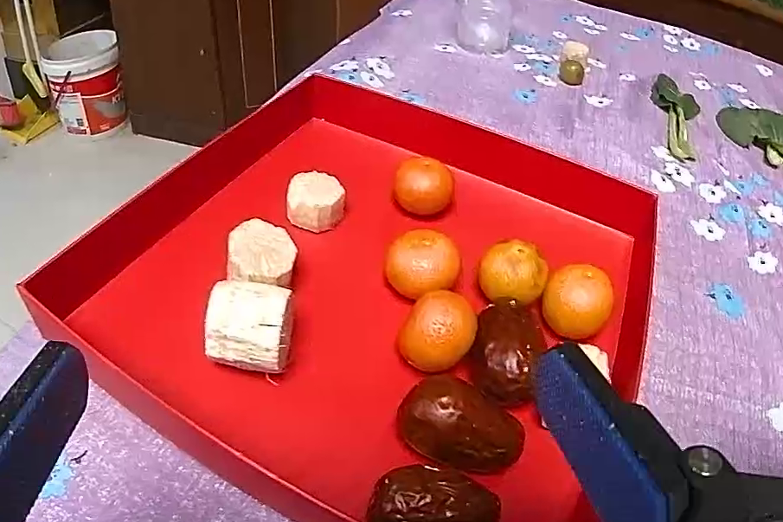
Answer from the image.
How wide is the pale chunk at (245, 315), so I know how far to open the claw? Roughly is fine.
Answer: 0.03 metres
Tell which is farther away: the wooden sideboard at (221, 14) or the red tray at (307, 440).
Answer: the wooden sideboard
